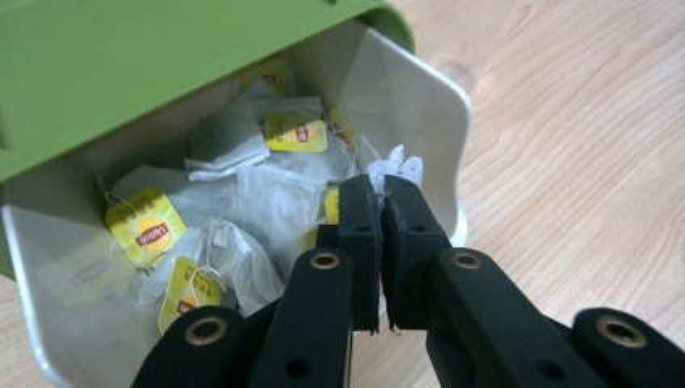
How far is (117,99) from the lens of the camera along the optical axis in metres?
0.110

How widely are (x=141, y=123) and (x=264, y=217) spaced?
8.7 centimetres

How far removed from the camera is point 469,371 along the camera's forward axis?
0.205 feet

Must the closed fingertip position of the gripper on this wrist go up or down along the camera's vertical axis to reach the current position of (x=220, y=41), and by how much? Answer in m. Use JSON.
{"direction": "up", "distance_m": 0.062}

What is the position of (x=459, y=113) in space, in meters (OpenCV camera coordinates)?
(0.040, -0.027, 0.120)

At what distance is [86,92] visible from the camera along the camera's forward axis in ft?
0.371

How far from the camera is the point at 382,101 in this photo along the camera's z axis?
154 mm

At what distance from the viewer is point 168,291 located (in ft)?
0.430

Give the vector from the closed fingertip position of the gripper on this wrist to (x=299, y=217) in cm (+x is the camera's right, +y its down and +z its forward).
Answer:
(-2.8, 0.3, 3.8)

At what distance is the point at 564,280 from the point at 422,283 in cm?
16.4

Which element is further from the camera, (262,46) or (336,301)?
(262,46)

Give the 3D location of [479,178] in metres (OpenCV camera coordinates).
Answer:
(0.093, -0.011, 0.240)

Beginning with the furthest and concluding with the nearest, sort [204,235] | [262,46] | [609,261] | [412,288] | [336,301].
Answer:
1. [609,261]
2. [204,235]
3. [262,46]
4. [412,288]
5. [336,301]

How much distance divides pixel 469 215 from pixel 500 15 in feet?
0.759

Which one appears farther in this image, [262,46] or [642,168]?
[642,168]

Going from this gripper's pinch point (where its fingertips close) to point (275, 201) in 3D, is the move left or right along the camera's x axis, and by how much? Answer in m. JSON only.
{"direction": "left", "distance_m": 0.039}

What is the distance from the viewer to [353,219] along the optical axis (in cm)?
8.7

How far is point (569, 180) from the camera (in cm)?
23.6

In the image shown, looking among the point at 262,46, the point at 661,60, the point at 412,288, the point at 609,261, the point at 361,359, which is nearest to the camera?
the point at 412,288

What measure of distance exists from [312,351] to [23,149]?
0.323ft

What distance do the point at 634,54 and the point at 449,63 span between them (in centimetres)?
16.0

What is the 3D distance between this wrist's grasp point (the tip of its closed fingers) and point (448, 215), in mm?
56

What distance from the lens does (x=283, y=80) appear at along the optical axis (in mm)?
217

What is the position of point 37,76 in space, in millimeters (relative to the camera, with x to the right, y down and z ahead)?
(-106, -41, 121)

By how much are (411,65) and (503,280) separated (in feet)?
0.286

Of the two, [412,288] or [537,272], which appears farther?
[537,272]

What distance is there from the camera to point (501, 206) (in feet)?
0.748
